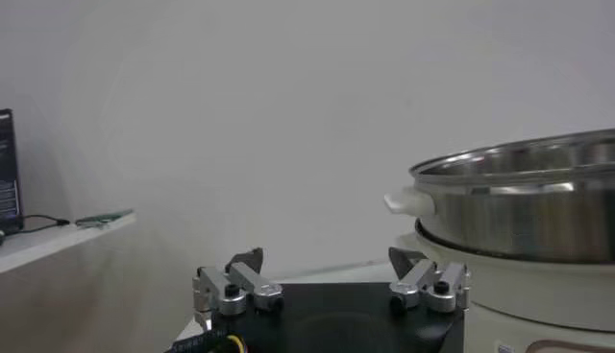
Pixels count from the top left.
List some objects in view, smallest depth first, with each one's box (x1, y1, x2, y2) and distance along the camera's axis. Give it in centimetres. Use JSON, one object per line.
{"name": "stainless steel steamer pot", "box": [384, 129, 615, 263], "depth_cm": 23.5}
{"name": "white electric cooker", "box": [397, 232, 615, 353], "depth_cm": 26.6}
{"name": "black box", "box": [0, 109, 23, 235], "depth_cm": 63.2}

